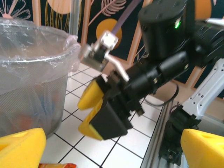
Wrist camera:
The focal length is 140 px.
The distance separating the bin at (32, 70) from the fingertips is 22.8 cm.
